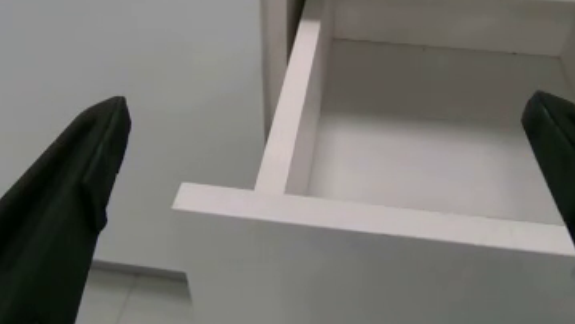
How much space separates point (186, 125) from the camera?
533 millimetres

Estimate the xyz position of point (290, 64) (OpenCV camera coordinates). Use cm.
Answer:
(0.2, -7.5, 40.4)

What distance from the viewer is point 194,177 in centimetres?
58.1

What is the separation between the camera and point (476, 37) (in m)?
0.64

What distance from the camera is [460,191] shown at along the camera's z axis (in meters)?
0.50

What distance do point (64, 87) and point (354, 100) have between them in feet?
1.00

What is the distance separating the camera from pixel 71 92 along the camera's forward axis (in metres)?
0.53

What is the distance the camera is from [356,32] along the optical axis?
66.3cm

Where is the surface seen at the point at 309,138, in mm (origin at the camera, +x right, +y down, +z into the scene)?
(19, -20, 451)

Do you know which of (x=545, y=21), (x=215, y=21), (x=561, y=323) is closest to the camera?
(x=561, y=323)

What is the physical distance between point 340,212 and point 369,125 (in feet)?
1.05

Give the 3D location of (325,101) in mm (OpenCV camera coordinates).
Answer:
(42, -67, 583)

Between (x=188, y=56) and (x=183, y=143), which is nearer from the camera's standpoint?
(x=188, y=56)

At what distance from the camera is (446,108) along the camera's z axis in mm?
579

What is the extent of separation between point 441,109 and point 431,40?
12.3cm

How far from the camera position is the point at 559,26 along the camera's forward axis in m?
0.62

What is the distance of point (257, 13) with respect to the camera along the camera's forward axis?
0.44 m

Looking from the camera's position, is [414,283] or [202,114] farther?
[202,114]

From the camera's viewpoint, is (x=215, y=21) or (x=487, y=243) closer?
(x=487, y=243)

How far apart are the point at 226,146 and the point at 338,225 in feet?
1.03

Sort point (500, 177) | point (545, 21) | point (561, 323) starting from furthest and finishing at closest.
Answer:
point (545, 21)
point (500, 177)
point (561, 323)

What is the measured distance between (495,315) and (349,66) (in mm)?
403

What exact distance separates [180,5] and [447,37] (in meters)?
0.36
